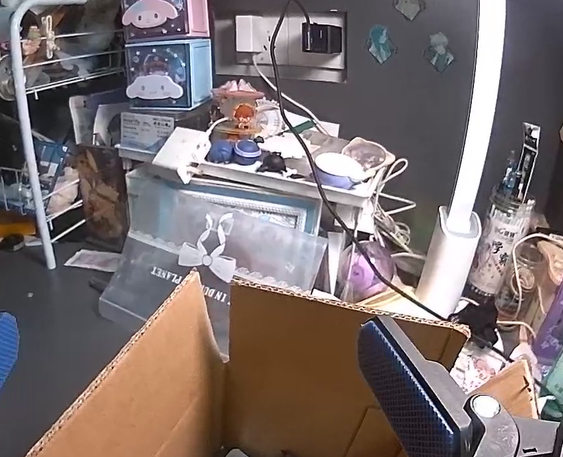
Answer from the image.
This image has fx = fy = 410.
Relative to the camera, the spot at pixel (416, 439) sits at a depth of 3.3 inches.
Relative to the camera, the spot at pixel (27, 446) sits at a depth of 10.4 inches.
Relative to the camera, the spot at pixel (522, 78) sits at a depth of 17.5 inches.
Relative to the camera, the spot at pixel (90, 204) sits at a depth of 21.9 inches.
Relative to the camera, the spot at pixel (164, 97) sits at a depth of 18.2 inches.
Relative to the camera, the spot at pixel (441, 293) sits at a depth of 16.7 inches.
